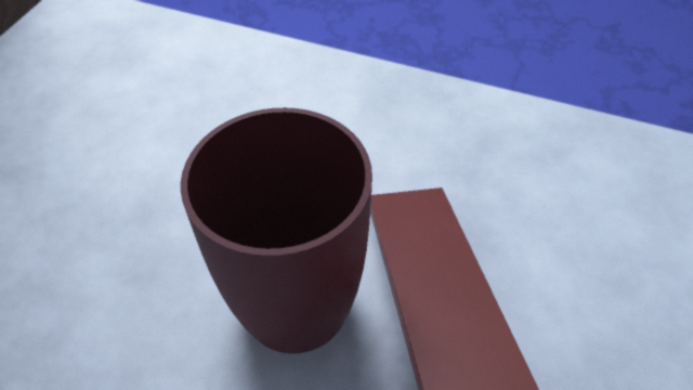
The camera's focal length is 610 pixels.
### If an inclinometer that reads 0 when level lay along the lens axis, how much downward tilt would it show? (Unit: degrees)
approx. 52 degrees

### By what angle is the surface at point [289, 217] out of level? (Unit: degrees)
approx. 83 degrees

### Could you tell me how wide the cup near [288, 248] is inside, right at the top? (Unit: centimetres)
approx. 8.7 cm

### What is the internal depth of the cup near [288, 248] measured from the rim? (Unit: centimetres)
approx. 12.8 cm

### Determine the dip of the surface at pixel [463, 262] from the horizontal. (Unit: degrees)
approx. 19 degrees

